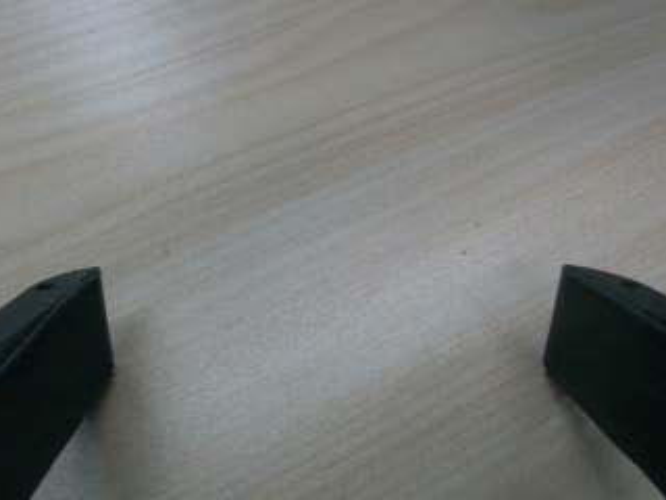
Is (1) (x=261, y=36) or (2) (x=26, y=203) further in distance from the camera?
(1) (x=261, y=36)

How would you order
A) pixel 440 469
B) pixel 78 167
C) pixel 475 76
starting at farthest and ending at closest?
1. pixel 475 76
2. pixel 78 167
3. pixel 440 469

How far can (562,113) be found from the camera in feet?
0.468

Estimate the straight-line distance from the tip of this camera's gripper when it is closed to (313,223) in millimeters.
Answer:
15

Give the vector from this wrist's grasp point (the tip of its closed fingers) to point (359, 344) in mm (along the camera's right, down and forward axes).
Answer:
(7, 14, -12)

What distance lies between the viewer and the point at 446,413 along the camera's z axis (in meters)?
0.097

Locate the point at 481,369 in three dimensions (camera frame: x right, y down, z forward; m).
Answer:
(0.032, 0.026, 0.102)

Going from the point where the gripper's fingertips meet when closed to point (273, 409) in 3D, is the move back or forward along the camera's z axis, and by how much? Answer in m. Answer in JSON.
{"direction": "back", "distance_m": 0.021}

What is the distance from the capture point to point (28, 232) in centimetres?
10.6

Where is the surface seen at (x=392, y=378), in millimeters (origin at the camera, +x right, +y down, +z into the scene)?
(13, 28, 99)

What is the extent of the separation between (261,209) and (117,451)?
64mm

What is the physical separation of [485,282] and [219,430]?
0.070m

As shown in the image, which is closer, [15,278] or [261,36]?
[15,278]

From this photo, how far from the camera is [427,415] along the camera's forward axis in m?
0.096

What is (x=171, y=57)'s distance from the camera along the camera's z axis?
13.9 centimetres

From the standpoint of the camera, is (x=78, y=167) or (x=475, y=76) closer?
(x=78, y=167)

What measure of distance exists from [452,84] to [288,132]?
5.5cm

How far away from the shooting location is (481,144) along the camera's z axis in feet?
0.438

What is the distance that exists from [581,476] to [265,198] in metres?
0.092

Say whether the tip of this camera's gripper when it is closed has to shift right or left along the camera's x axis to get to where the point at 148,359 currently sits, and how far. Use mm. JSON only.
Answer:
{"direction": "left", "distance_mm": 39}

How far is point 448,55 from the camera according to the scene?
152mm

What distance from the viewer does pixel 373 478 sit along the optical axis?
0.292 feet

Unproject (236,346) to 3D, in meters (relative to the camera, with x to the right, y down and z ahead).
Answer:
(-0.022, 0.021, 0.099)

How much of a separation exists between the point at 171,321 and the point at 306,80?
0.280 feet

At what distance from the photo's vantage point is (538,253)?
11.9 cm

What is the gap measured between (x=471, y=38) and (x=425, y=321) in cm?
10.4

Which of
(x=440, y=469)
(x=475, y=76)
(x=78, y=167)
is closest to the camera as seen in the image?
(x=440, y=469)
